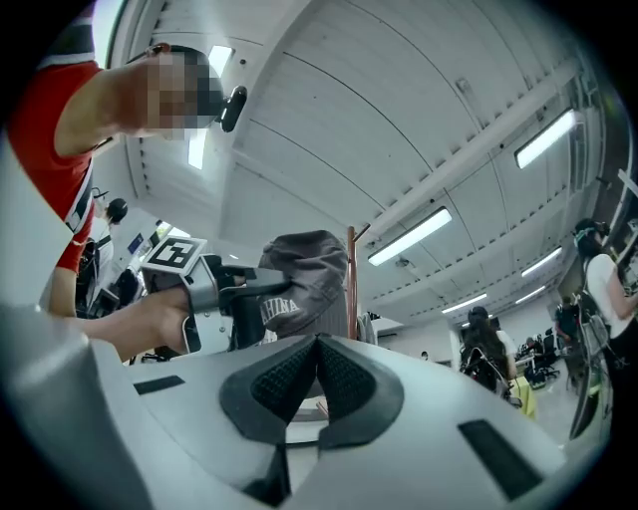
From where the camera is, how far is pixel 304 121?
116.7 centimetres

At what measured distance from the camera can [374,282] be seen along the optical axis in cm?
313.9

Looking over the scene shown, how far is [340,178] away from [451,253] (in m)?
2.289

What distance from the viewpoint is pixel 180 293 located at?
121 millimetres

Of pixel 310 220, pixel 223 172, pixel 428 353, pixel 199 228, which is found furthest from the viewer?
pixel 428 353

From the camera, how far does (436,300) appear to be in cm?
330.6

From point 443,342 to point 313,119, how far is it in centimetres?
601.2

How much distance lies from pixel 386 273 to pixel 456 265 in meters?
1.397

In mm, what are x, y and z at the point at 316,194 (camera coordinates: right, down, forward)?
(-37, -749, 1790)

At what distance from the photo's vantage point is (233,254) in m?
2.777

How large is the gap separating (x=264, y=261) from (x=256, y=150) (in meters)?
1.783

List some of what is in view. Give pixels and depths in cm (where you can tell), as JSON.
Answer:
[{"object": "pole", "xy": [352, 283], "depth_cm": 48.5}, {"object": "cap", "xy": [298, 279]}]

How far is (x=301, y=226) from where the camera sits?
2.212 m

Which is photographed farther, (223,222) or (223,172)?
(223,222)

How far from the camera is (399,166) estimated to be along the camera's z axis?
138.1cm

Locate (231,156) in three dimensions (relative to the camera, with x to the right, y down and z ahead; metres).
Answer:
(-0.961, -1.078, 1.342)

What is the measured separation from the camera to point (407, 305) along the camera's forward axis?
3645 millimetres

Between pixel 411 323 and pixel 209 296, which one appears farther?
pixel 411 323
